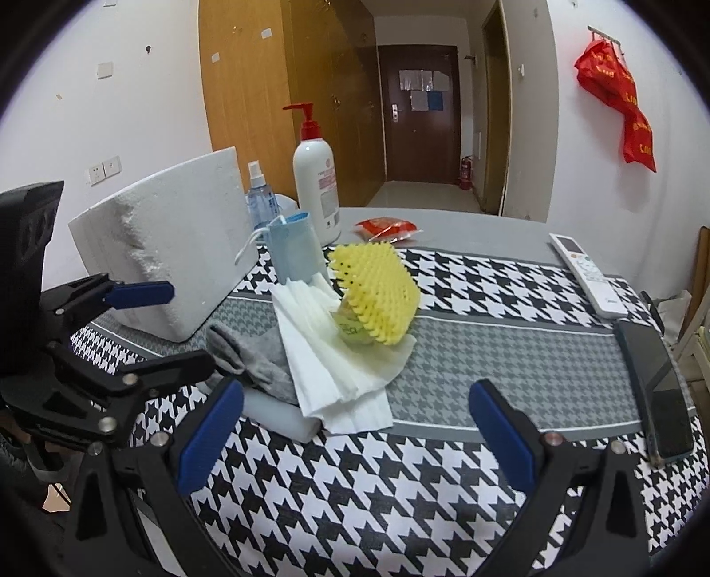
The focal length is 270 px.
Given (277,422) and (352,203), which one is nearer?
(277,422)

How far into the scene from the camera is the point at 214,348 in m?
0.165

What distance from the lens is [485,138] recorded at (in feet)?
7.055

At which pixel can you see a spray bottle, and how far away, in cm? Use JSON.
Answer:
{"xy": [262, 195], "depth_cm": 37.2}

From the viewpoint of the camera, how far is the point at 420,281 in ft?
0.930

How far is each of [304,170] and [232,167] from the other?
0.286ft

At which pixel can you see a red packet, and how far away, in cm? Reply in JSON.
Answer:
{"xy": [386, 229], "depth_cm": 34.1}

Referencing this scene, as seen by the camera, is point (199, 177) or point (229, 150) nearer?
point (199, 177)

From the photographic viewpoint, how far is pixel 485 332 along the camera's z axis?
0.711 feet

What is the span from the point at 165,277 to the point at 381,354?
0.198 meters

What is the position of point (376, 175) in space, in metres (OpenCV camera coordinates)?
(0.247, -1.522, 3.018)

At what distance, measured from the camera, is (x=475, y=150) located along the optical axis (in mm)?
2668

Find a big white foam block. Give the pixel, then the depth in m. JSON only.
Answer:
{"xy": [169, 249], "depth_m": 0.200}

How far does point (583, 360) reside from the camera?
173 millimetres

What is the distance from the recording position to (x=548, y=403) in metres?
0.152

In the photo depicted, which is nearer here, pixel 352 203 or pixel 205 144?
pixel 205 144

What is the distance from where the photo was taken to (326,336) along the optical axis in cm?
19.1

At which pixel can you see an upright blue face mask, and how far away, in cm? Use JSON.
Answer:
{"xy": [295, 249], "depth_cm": 22.0}

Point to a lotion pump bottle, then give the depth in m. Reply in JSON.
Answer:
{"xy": [317, 187], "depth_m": 0.316}

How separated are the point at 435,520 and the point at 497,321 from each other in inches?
6.99

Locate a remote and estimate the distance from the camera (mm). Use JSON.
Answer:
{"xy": [586, 275], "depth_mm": 238}

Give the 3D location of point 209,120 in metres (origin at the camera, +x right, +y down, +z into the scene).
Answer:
(-0.877, -1.093, 1.189)

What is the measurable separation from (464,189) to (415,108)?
1.275m
